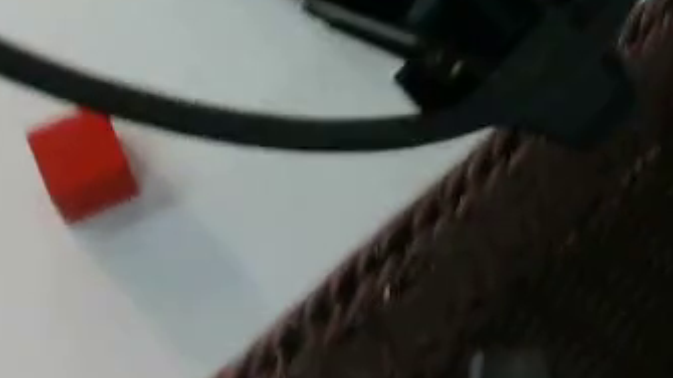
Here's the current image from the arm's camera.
Prompt: From this photo, how wide is the small red cube?
A: 0.9 cm
B: 5.3 cm
C: 1.6 cm
D: 2.9 cm
Response: D: 2.9 cm

Prompt: Depth estimate for the small red cube, please.
A: 29.5 cm
B: 44.0 cm
Response: B: 44.0 cm

